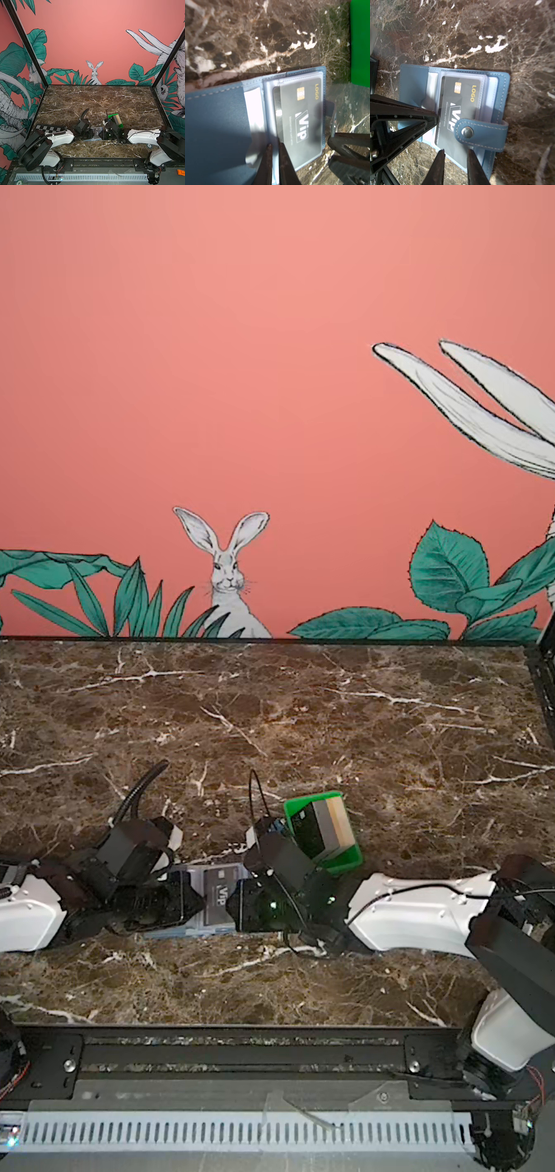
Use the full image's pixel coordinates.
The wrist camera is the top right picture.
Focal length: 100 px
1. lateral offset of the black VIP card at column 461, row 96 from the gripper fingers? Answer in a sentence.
That's 9 mm right.
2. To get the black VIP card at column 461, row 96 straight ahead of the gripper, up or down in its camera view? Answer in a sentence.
Shift up.
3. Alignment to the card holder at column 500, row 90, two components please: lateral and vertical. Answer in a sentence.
Move 42 mm right and 49 mm up to align with the card holder at column 500, row 90.
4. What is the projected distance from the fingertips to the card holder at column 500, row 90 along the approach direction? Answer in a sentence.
I'd say 25 mm.
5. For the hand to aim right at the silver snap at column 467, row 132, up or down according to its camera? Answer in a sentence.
The answer is up.
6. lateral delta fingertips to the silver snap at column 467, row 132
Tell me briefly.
11 mm right.
